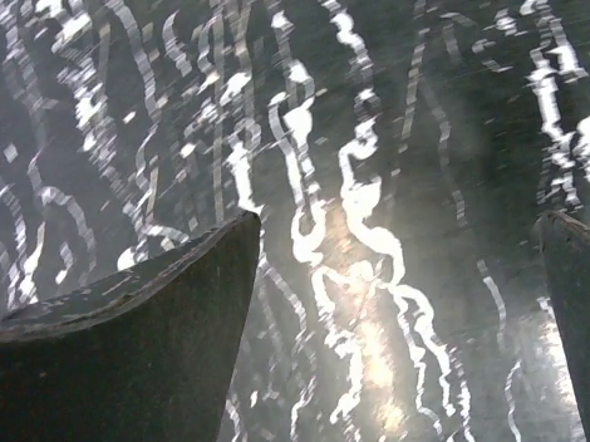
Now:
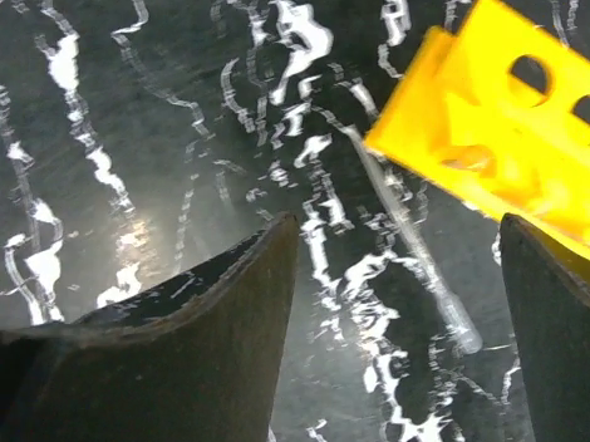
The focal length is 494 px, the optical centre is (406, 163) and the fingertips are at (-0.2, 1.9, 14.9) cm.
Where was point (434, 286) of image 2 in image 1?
out of view
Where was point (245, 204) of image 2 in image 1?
[472, 55]
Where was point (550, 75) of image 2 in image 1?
out of view
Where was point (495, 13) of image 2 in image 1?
out of view
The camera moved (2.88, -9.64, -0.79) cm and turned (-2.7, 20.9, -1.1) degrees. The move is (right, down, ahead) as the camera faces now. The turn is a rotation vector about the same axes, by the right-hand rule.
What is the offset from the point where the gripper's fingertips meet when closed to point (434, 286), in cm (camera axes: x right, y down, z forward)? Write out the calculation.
Match in image 1: out of view, so can't triangulate
Estimated depth ~ 29.7 cm
Right of the camera = (x - centre x) * depth / focal length = (434 - 406) * 29.7 / 494 = 1.7 cm
Down from the camera = (y - centre y) * depth / focal length = (286 - 163) * 29.7 / 494 = 7.4 cm
From the fingertips = (right, down, depth) - fingertips = (1.7, 7.4, 29.7) - (-0.2, 1.9, 14.9) = (1.9, 5.5, 14.8) cm
Between the fingers? no
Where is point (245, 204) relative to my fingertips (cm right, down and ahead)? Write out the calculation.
Match in image 1: (472, 55)
Lens distortion: small
With the camera's turn undone = (472, 55) rotated by (2.7, -20.9, 1.1) degrees = (291, 27)
Shift in y = 27 - 204 = -177 px
Pixels from centre = 27 - 163 = -136 px
Depth = (focal length * move down - pixels from centre * move ahead) / shift = (494 * (-9.64) - (-136) * (-0.79)) / (-177) = (-4762.16 - 107.44) / (-177) = -4869.6 / (-177) = 27.5 cm
Right of the camera = (x - centre x) * depth / focal length = (245 - 406) * 27.5 / 494 = -9.0 cm
Down from the camera = (y - centre y) * depth / focal length = (204 - 163) * 27.5 / 494 = 2.3 cm
From the fingertips = (right, down, depth) - fingertips = (-9.0, 2.3, 27.5) - (-0.2, 1.9, 14.9) = (-8.8, 0.4, 12.6) cm
Between the fingers? no
